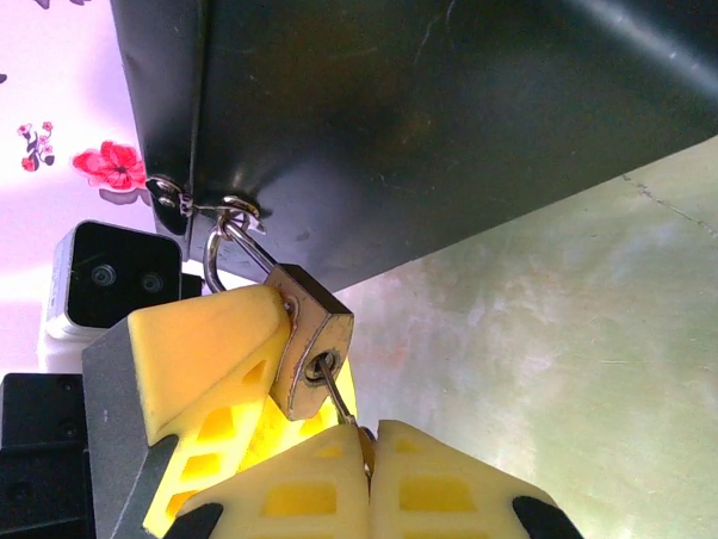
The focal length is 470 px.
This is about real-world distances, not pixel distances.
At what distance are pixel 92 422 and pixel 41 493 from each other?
26 millimetres

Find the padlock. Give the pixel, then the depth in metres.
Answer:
(309,338), 0.101 metres

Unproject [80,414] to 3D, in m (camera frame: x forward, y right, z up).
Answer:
(0.138, -0.083, -0.043)

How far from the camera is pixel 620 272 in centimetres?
12.4

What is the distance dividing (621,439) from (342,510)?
0.089m

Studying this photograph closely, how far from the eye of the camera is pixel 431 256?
0.740 ft

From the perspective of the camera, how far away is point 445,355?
0.663 feet

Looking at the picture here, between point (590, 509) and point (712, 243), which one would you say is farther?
point (590, 509)

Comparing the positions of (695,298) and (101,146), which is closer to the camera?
(695,298)

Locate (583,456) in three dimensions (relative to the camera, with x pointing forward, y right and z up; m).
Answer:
(0.128, 0.062, -0.052)

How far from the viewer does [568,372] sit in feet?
0.449

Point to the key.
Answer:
(340, 397)

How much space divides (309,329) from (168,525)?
0.184 ft

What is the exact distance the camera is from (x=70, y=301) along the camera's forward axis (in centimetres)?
15.9

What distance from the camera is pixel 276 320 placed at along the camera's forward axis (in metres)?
0.105

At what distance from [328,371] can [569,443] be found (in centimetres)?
7.7

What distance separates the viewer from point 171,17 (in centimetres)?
7.0

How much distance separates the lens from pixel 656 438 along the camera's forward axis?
10.9 centimetres

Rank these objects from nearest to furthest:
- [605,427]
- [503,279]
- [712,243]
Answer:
[712,243] → [605,427] → [503,279]
